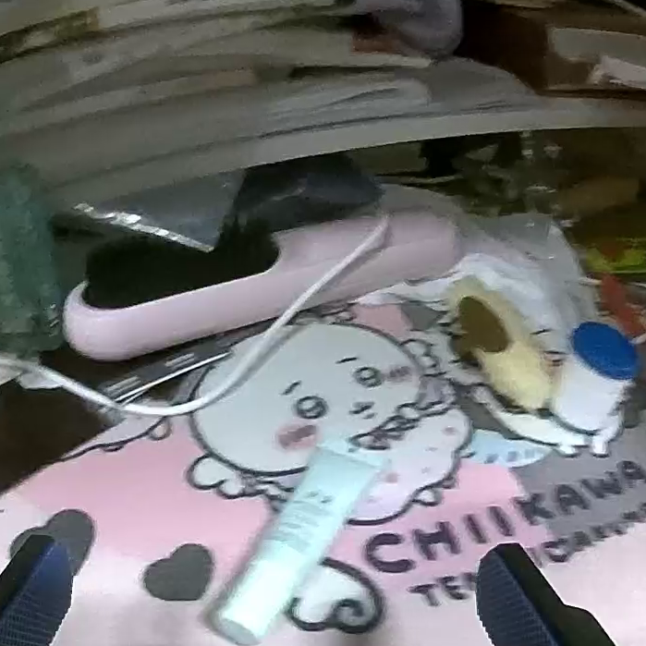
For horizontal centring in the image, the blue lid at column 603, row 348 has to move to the left.
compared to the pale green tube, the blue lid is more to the right in this shot.
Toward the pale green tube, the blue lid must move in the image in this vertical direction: down.
